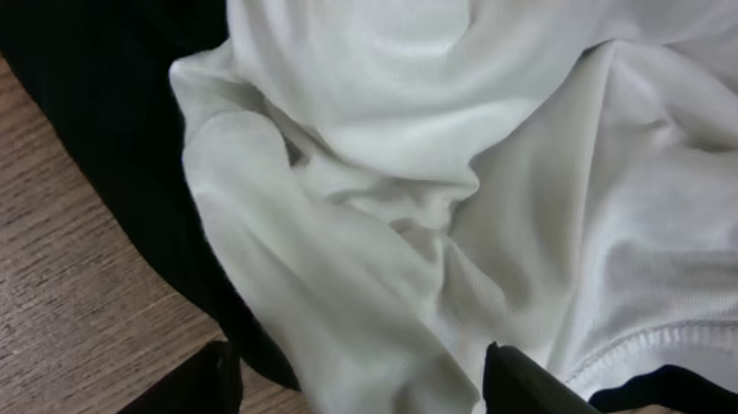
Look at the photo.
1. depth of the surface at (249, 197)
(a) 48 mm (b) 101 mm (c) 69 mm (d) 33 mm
(b)
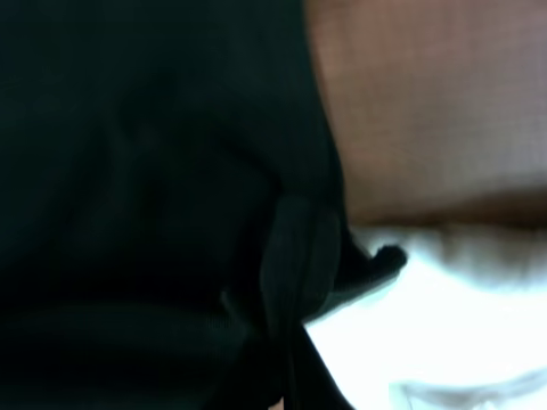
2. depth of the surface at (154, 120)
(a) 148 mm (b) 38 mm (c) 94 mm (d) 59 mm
(a)
